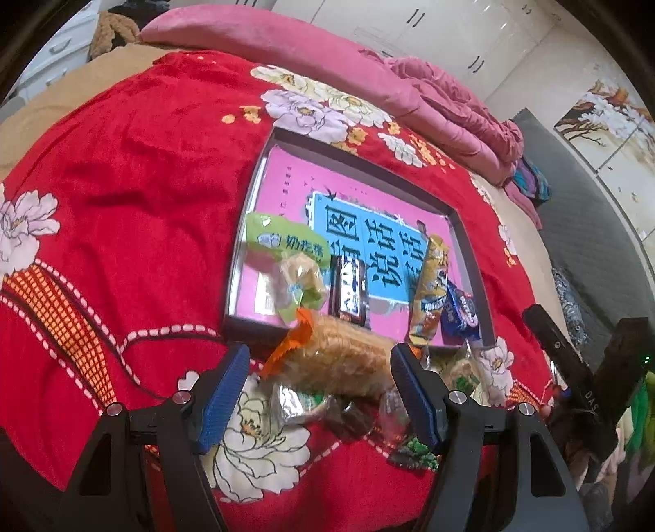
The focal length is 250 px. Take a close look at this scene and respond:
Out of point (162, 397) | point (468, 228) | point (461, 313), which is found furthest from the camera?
point (468, 228)

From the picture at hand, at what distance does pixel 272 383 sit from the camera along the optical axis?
0.162 meters

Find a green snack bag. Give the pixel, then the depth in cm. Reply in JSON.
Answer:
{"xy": [287, 250], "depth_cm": 19.1}

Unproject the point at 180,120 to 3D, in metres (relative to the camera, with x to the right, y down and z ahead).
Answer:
(-0.169, -0.189, 0.220)

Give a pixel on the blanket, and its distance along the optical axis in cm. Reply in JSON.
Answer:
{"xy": [143, 197], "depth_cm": 17.4}

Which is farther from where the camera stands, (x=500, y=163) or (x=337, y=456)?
(x=500, y=163)

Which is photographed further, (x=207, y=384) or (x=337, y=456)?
(x=337, y=456)

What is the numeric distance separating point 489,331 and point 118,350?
1.222ft

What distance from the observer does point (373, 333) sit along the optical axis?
6.09 inches

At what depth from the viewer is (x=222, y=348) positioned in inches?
5.88

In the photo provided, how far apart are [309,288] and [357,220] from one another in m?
0.131

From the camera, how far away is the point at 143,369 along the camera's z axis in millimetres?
112

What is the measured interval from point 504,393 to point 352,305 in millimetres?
272

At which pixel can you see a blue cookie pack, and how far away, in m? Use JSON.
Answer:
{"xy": [461, 313], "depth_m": 0.250}

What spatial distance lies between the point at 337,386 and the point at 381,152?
36.0cm

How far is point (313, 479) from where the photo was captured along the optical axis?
13.8 centimetres

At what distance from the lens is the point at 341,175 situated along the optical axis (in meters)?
0.300

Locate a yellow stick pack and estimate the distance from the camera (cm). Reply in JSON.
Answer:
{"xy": [430, 295], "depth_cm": 23.1}

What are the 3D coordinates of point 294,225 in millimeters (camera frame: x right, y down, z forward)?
(-24, -47, 209)

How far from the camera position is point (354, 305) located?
0.648ft

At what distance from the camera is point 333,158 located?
29.0 cm

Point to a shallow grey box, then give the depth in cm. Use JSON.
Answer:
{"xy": [467, 246], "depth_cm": 33.1}

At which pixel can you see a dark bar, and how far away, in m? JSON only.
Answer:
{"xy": [348, 293], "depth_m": 0.202}
